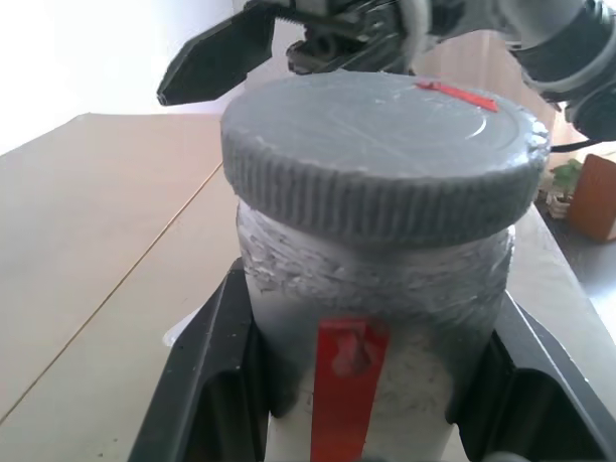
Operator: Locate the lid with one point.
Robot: <382, 143>
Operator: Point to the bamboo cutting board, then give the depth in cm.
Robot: I don't see the bamboo cutting board anywhere in the frame.
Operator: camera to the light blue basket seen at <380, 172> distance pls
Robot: I don't see any light blue basket in this image.
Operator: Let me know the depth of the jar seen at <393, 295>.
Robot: About 5.4 centimeters.
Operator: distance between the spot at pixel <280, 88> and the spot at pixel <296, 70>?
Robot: About 12.1 centimeters.
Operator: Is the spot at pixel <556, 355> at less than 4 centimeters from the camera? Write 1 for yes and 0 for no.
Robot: 0
